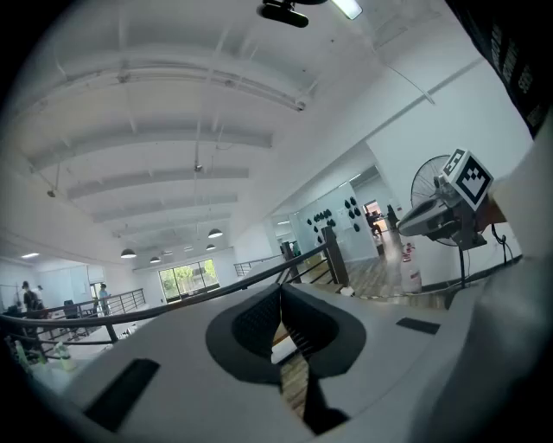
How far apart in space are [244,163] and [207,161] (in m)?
1.044

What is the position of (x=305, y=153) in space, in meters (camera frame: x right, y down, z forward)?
(0.511, -1.259, 2.249)

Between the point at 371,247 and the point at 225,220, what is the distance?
6.161m

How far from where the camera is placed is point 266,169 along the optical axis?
3335 mm

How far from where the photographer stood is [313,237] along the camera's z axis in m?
4.893

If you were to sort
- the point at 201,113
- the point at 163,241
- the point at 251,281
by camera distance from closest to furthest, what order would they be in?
the point at 251,281 → the point at 201,113 → the point at 163,241

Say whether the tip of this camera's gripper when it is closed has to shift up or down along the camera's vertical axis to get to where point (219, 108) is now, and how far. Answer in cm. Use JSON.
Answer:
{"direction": "up", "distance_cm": 201.3}

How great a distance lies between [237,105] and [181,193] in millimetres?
3243

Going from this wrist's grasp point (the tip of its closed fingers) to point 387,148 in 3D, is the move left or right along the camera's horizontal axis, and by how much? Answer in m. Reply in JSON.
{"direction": "right", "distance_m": 1.363}

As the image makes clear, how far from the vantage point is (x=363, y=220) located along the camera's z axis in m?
3.328

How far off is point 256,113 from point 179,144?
1723 mm

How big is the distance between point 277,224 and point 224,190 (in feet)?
7.866

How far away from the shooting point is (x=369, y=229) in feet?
10.578

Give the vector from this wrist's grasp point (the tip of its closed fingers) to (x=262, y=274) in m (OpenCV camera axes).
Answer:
(-0.179, 0.531, 1.240)

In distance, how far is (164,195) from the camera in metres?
3.346

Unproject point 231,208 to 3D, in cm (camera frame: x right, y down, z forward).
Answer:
(-219.4, -56.2, 589.0)

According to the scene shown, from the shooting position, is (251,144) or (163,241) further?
(163,241)

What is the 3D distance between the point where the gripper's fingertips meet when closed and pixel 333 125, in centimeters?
235.4

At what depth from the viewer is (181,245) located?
531.6 cm

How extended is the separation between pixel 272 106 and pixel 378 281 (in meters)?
3.810

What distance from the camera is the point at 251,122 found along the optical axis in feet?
7.454

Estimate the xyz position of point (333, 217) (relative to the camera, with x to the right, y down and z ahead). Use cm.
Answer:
(182.0, -11.1, 411.9)

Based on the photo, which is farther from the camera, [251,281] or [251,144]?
[251,144]

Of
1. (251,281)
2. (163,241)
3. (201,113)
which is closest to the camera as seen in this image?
(251,281)

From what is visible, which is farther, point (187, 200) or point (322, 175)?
point (187, 200)

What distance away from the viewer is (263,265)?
9.735 feet

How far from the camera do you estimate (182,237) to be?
5.399m
